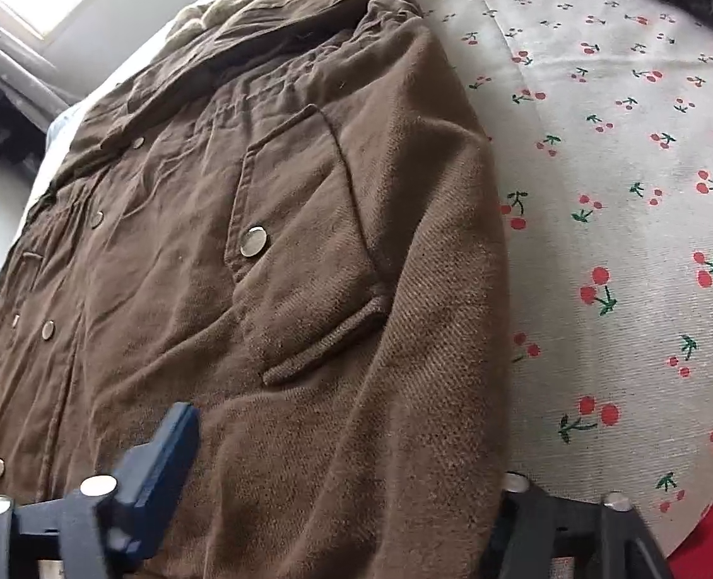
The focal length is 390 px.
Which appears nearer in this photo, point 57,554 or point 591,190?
point 57,554

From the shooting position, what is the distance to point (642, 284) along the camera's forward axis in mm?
101

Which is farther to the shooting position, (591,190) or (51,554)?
(591,190)

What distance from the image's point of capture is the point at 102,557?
40 millimetres

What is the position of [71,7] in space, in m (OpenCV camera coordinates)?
(-1.639, -1.776, 1.412)

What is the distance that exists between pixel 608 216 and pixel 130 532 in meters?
0.162

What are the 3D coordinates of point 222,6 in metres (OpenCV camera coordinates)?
(-0.164, -0.383, 0.398)

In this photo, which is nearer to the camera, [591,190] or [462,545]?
[462,545]

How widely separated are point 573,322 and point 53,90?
8.015ft

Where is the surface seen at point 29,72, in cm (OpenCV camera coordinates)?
(-175.1, -125.8, 133.6)

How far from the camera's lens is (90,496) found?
0.177 ft

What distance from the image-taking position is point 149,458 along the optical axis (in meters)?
0.069

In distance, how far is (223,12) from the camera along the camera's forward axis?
39.7 centimetres

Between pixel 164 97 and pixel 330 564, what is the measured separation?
37.8cm

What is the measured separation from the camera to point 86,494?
55 millimetres

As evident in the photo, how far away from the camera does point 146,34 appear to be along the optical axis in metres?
1.779

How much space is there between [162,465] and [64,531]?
0.088 feet

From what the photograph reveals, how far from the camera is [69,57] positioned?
156.3 cm

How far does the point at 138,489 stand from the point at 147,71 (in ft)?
1.823

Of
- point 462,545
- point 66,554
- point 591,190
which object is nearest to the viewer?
point 66,554

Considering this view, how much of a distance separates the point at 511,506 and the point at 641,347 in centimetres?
6.7

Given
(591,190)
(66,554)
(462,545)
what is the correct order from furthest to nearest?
(591,190)
(462,545)
(66,554)

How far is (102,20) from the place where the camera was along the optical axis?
61.35 inches
